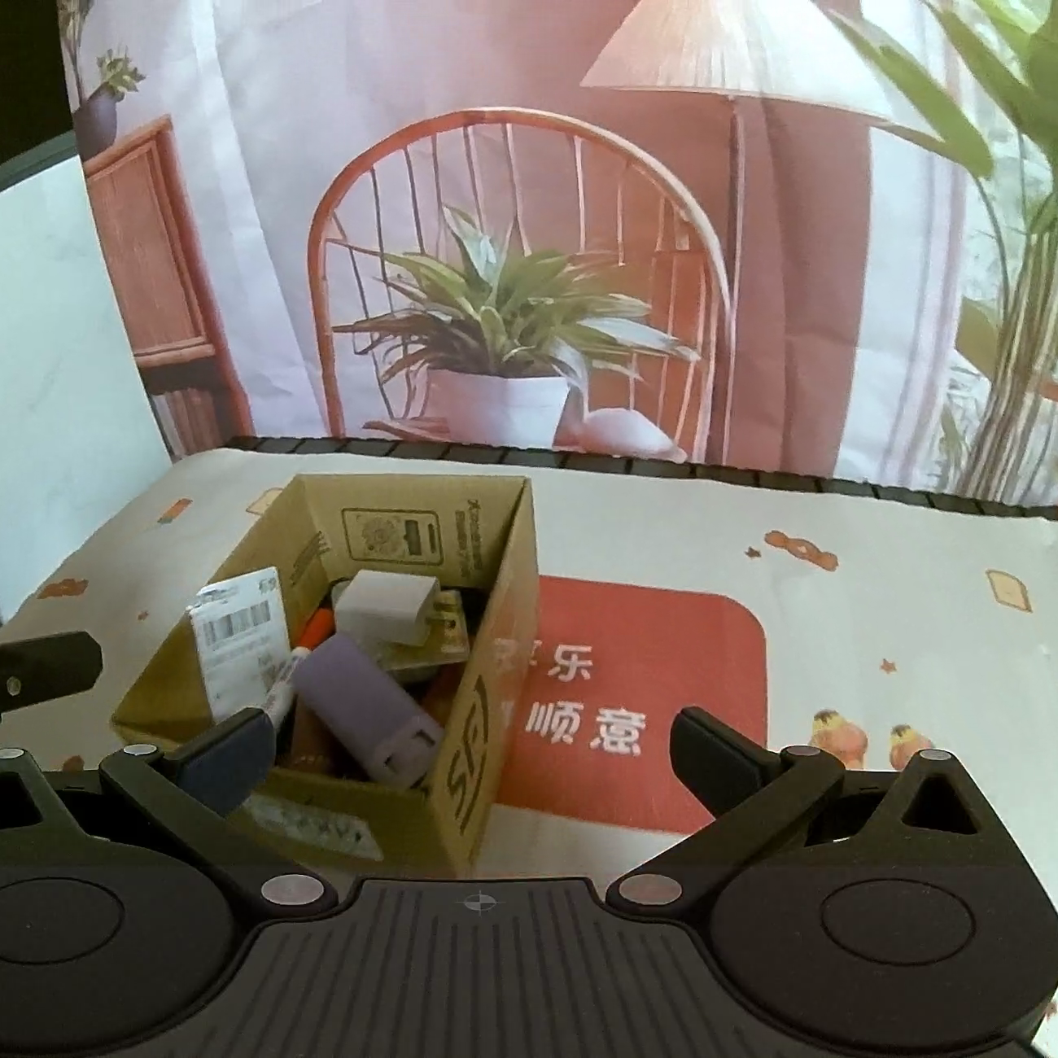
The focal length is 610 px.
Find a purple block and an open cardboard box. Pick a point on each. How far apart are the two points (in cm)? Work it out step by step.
Purple block: pixel (372, 709), depth: about 28.5 cm
Open cardboard box: pixel (494, 652), depth: about 25.9 cm
Gap in the image plane: about 6.6 cm
Depth gap = 28.5 - 25.9 = 2.6 cm
Straight-line distance = sqrt(gap in the image plane^2 + depth gap^2) = sqrt(6.6^2 + 2.6^2) = 7.1 cm
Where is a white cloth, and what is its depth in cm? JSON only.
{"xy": [868, 587], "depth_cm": 37.2}
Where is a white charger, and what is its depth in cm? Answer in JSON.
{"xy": [388, 607], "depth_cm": 31.9}
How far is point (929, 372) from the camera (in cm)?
39.2
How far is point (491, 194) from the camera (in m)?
0.45
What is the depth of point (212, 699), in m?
0.29
